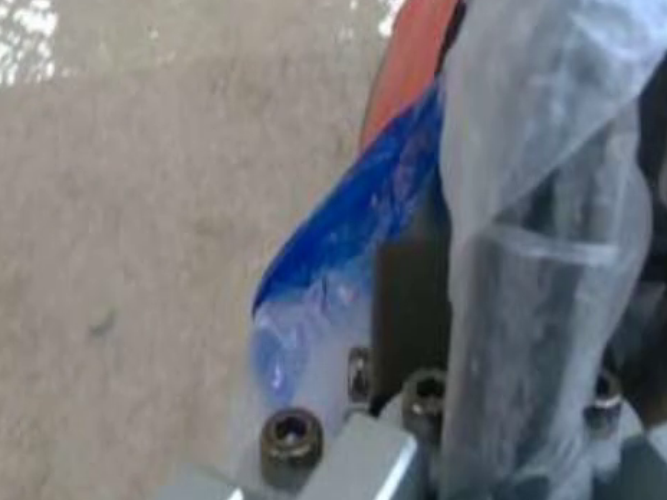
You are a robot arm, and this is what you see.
> What's the depth to pixel (15, 290) in meters?
0.393 meters.
> Calculate the distance from pixel (58, 148) to pixel (15, 290). Measure in meters.
0.062 meters.
> How distant is pixel (289, 194) from pixel (10, 198) in meters?
0.150 meters.
> What distance is there between pixel (68, 417) and pixel (214, 344) in meters?
0.082 meters.
> Estimate the distance between the camera and pixel (214, 344). Measure in meters.
0.412 meters.
